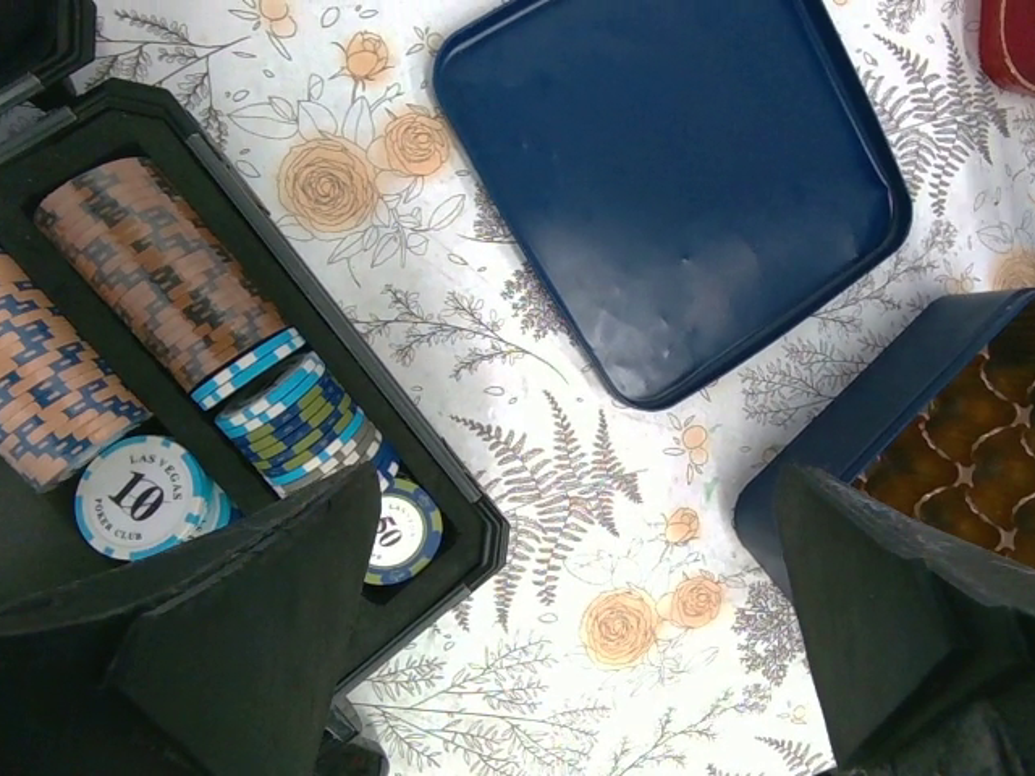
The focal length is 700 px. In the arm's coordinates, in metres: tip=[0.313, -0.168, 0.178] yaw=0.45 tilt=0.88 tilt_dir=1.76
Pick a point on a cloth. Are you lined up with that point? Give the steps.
Cloth: at (613, 666)
Spot straight below the gripper: (476, 426)
Gap right in the image ≈ 0.065 m
Gap up in the image ≈ -0.118 m
Image right, in the arm's axes = (cos(yaw), sin(yaw)) = (cos(0.45), sin(0.45)) = (0.900, 0.435)
Image up, in the arm's axes = (-sin(yaw), cos(yaw)) = (-0.435, 0.900)
Move = gap right · image right + gap up · image up = 0.065 · (0.900, 0.435) + (-0.118) · (-0.435, 0.900) = (0.110, -0.078) m
Goal = tip + move = (0.313, -0.168) + (0.110, -0.078) = (0.423, -0.246) m
Length of the move = √(0.110² + (-0.078)²) = 0.135 m
Lined up (within 0.02 m)? 0.135 ≥ 0.02, so no
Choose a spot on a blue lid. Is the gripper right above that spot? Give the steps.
Blue lid: at (665, 122)
Spot straight below the gripper: (476, 426)
Gap right in the image ≈ 0.088 m
Gap up in the image ≈ 0.141 m
Image right, in the arm's axes = (cos(yaw), sin(yaw)) = (cos(0.45), sin(0.45)) = (0.900, 0.435)
Image up, in the arm's axes = (-sin(yaw), cos(yaw)) = (-0.435, 0.900)
Move = gap right · image right + gap up · image up = 0.088 · (0.900, 0.435) + 0.141 · (-0.435, 0.900) = (0.018, 0.165) m
Goal = tip + move = (0.313, -0.168) + (0.018, 0.165) = (0.331, -0.003) m
Length of the move = √(0.018² + 0.165²) = 0.166 m
Lined up (within 0.02 m)? 0.166 ≥ 0.02, so no
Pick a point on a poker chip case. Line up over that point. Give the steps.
Poker chip case: at (8, 561)
Spot straight below the gripper: (476, 426)
Gap right in the image ≈ -0.155 m
Gap up in the image ≈ -0.036 m
Image right, in the arm's axes = (cos(yaw), sin(yaw)) = (cos(0.45), sin(0.45)) = (0.900, 0.435)
Image up, in the arm's axes = (-sin(yaw), cos(yaw)) = (-0.435, 0.900)
Move = gap right · image right + gap up · image up = -0.155 · (0.900, 0.435) + (-0.036) · (-0.435, 0.900) = (-0.124, -0.100) m
Goal = tip + move = (0.313, -0.168) + (-0.124, -0.100) = (0.189, -0.268) m
Length of the move = √((-0.124)² + (-0.100)²) = 0.159 m
Lined up before the move (within 0.02 m)? 0.159 ≥ 0.02, so no
